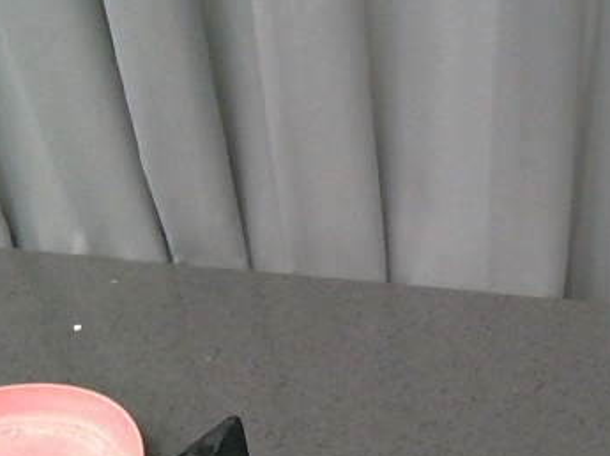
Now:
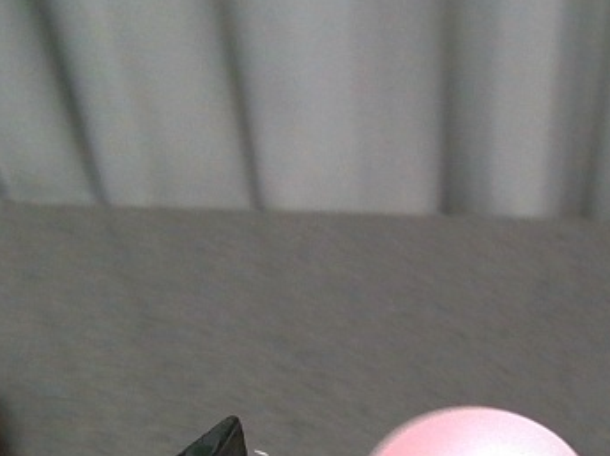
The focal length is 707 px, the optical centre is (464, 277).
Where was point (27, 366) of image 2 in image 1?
[177, 414]
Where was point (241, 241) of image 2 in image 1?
[373, 312]
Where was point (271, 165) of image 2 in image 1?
[406, 243]
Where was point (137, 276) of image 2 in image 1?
[277, 338]
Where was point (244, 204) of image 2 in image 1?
[378, 277]
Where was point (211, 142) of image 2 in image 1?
[354, 219]
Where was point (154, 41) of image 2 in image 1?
[315, 128]
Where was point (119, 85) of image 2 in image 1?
[279, 165]
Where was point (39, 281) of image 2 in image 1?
[193, 337]
